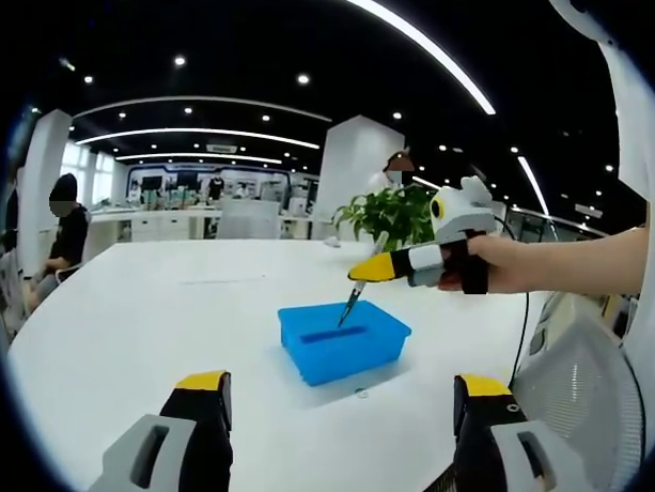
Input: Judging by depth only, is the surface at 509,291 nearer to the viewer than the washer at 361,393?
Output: yes
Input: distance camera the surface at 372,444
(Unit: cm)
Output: The depth is 15.4 centimetres.
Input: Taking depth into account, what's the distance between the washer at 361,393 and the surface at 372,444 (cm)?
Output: I'd say 7.9 centimetres.
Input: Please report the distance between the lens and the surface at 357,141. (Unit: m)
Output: Depth: 2.931 metres.
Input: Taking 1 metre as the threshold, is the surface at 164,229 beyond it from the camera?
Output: yes
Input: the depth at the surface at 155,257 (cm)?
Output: It's roughly 63.3 centimetres from the lens.
